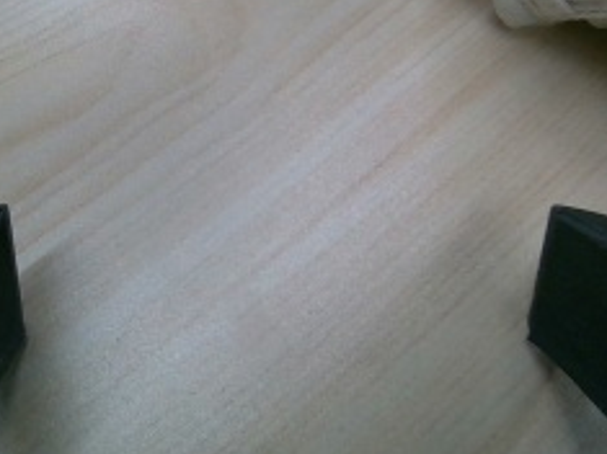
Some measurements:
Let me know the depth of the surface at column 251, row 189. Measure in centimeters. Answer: 11.4 centimeters.
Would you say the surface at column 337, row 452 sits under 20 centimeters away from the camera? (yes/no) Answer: yes
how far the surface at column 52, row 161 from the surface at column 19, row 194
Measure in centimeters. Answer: About 1.0 centimeters apart.
